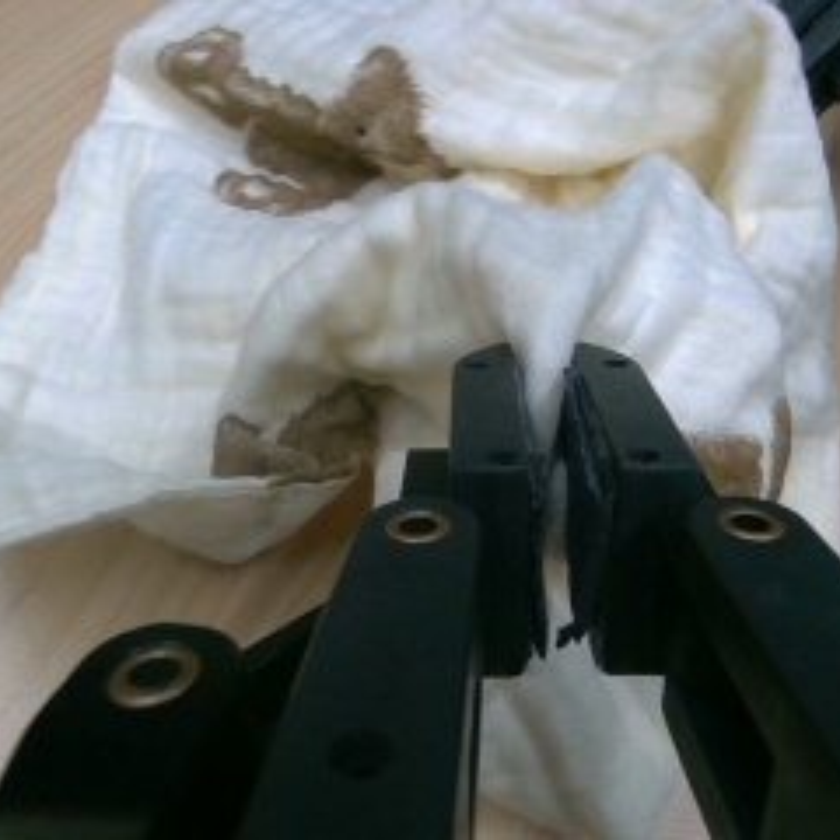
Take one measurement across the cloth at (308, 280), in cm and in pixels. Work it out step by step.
True size: about 16.5 cm
Edge pixels: (5, 296), (834, 255)
Size in pixels = sqrt((834 - 5)^2 + (296 - 255)^2) = 830 px
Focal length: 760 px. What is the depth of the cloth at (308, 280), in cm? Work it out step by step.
Depth = focal length * true size / size in pixels = 760 * 16.5 / 830 = 15.1 cm
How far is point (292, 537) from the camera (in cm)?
13.8
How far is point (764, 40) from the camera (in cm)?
15.7
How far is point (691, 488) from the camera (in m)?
0.080
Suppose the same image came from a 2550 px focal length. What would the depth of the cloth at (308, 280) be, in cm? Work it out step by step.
Depth = focal length * true size / size in pixels = 2550 * 16.5 / 830 = 50.7 cm
